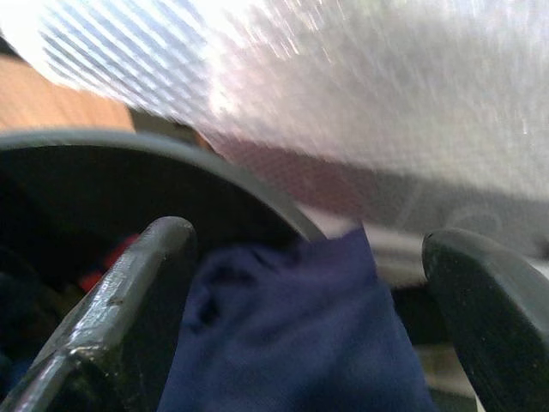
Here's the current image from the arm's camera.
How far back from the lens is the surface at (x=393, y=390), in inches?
4
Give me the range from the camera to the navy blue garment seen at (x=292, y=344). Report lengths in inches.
5
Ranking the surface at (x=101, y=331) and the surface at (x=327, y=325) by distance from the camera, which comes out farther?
surface at (x=327, y=325)
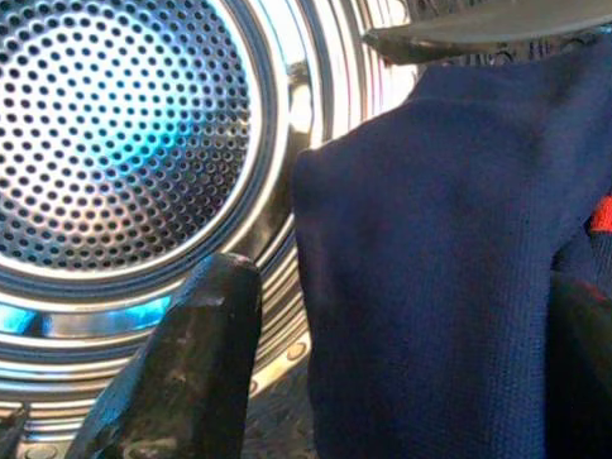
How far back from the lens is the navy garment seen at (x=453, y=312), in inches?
3
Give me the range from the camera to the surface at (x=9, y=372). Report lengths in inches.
18
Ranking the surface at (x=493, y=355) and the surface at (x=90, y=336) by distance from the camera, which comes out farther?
surface at (x=90, y=336)
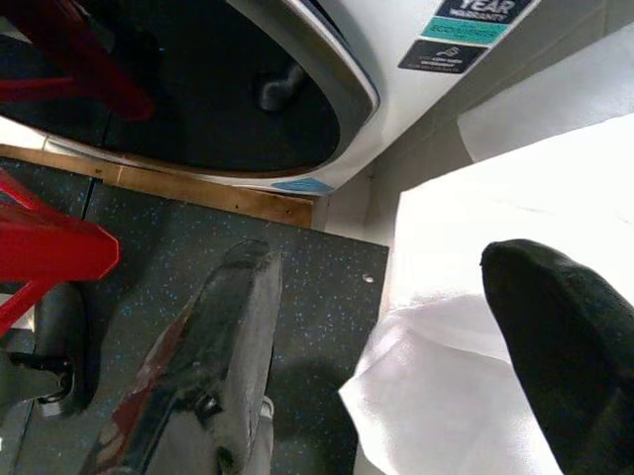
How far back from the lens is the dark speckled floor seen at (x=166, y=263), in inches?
25
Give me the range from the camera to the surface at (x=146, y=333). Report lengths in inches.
25
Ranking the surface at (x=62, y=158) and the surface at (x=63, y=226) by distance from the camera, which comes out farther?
surface at (x=62, y=158)
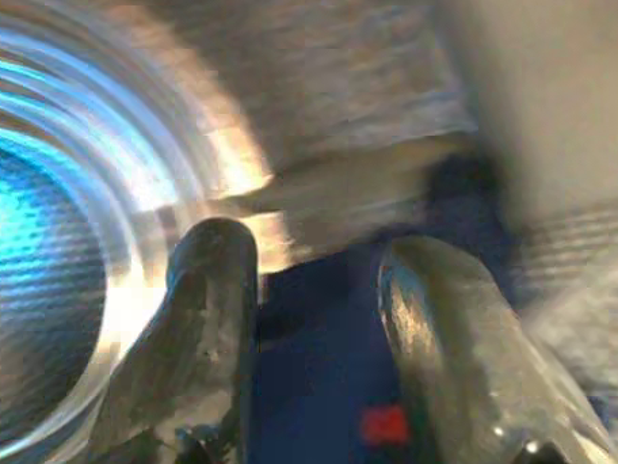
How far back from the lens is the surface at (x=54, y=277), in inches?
20
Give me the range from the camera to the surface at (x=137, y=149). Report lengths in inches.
21
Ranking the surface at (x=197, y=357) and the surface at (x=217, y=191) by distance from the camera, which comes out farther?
surface at (x=217, y=191)
